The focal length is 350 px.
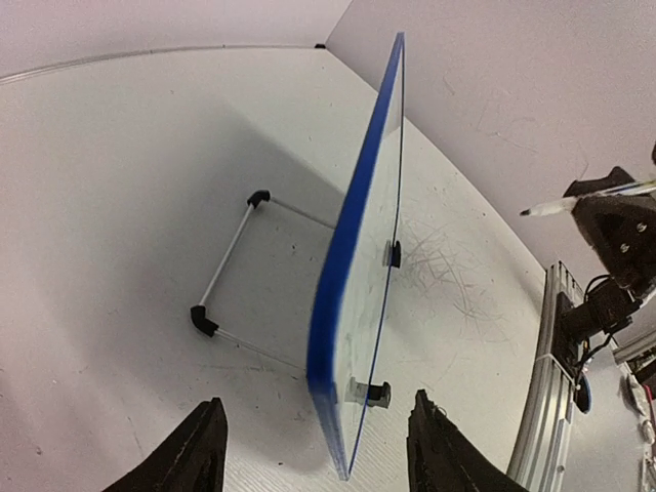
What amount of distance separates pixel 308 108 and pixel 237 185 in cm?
23.5

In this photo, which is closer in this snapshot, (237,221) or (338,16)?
(237,221)

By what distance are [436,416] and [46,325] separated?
24.2cm

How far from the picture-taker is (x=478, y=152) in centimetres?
67.7

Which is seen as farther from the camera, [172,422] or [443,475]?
[172,422]

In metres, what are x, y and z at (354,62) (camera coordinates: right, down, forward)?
(0.084, -0.430, 0.769)

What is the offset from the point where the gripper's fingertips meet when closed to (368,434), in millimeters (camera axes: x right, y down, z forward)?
(40, 109, 163)

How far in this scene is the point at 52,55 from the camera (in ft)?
1.05

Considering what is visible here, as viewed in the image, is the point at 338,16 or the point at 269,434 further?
the point at 338,16

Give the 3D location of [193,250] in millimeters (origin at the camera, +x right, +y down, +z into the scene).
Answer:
(-106, 9, 282)

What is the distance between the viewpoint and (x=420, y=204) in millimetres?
513

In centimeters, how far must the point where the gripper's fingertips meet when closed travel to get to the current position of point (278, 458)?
16.2

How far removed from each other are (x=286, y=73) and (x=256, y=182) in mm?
303

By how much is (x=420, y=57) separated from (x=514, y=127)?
0.824 ft

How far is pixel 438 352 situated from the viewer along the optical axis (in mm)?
351

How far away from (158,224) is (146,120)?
5.72 inches

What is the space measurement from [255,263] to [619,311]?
0.55 metres

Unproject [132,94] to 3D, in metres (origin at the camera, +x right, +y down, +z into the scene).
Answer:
(-0.223, -0.173, 0.353)

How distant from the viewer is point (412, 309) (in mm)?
371

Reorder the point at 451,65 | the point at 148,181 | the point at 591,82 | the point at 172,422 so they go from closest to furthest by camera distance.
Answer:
the point at 172,422, the point at 148,181, the point at 591,82, the point at 451,65

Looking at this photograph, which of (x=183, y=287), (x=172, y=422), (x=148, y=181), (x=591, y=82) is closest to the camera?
(x=172, y=422)

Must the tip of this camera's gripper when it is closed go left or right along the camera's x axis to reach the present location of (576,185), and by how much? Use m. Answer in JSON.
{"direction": "right", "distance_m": 0.181}

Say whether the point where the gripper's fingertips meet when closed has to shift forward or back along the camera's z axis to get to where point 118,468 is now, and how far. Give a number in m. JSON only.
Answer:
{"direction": "forward", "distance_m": 0.066}

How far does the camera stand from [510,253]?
1.936 feet

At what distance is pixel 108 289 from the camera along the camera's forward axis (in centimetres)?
22.5

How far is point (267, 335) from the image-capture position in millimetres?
271

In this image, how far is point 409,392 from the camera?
302 mm
